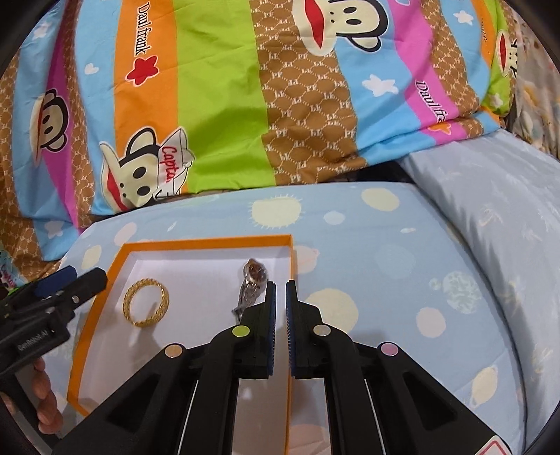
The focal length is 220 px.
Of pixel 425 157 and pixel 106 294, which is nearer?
pixel 106 294

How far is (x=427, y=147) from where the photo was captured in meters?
0.275

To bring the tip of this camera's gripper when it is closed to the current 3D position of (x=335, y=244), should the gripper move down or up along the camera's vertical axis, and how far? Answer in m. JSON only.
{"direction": "up", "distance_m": 0.027}

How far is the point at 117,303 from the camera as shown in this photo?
18.8cm

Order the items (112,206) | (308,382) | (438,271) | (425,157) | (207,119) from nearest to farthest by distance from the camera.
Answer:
(308,382) → (438,271) → (425,157) → (207,119) → (112,206)

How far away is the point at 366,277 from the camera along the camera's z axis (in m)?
0.185

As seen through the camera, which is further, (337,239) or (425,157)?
(425,157)

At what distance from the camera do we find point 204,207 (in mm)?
291

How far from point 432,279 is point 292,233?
15.5 cm

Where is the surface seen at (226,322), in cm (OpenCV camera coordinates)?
(-4.6, 7.4, 17.0)

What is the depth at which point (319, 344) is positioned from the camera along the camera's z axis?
7.3 cm

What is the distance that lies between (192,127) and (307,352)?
35.2 centimetres

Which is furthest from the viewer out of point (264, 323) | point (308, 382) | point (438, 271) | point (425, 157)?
point (425, 157)

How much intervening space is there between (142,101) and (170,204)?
8.05 inches

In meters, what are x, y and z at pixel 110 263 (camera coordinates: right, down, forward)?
(-0.244, 0.039, 0.237)

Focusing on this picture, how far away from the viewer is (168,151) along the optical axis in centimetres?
31.5

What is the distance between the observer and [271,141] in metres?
0.306

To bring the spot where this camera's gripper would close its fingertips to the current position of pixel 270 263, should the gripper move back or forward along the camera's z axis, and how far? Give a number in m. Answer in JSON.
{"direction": "forward", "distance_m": 0.076}

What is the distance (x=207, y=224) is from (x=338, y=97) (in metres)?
0.279

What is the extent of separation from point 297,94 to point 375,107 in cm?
12.8

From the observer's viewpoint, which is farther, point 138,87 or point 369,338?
point 138,87

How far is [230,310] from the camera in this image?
177mm

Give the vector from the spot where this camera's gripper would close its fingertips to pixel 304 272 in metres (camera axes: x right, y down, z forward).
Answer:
(0.021, -0.002, 0.070)

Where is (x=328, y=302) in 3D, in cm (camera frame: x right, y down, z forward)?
(4.0, 5.6, 17.5)

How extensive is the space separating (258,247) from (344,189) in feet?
0.501

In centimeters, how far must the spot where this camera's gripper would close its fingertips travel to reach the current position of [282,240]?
7.4

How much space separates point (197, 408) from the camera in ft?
0.135
